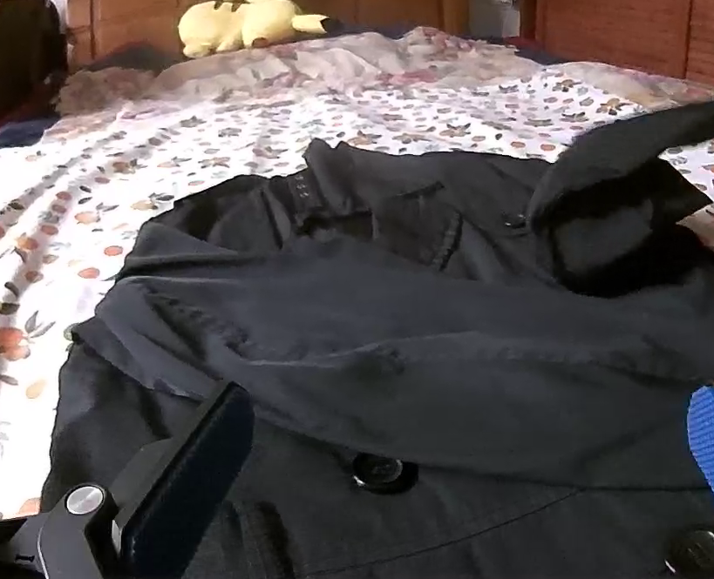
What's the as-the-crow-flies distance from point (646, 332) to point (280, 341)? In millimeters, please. About 210 mm
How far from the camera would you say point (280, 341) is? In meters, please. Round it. About 0.32 m
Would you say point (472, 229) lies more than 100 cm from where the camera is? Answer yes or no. No
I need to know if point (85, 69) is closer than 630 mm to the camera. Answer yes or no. No
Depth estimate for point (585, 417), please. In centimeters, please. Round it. About 21 cm
